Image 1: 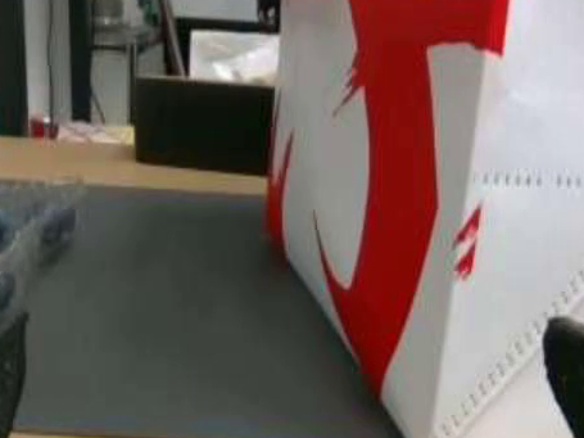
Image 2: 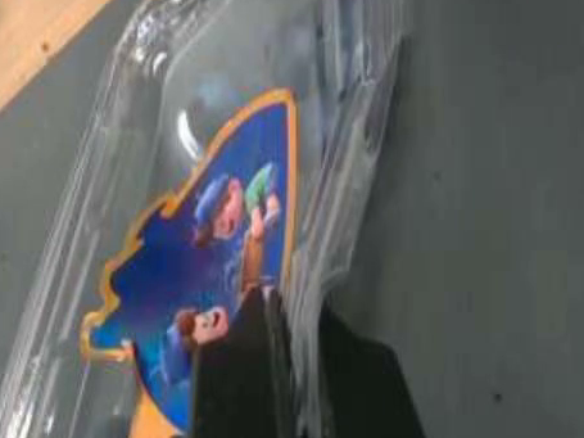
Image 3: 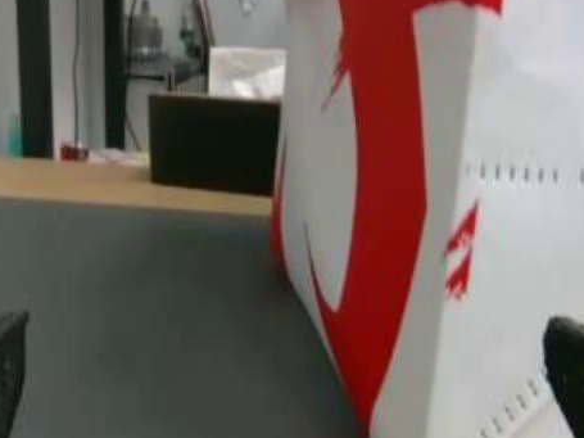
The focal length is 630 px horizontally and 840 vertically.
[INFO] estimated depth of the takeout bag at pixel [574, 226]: 201 mm
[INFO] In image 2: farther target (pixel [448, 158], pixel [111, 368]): pixel [111, 368]
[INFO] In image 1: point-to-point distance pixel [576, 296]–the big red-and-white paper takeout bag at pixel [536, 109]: 63 mm
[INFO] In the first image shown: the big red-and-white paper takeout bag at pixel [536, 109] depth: 244 mm
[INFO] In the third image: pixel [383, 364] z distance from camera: 231 mm
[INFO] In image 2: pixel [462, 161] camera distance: 153 mm
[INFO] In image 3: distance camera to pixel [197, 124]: 704 mm
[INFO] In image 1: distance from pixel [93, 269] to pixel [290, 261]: 142 mm
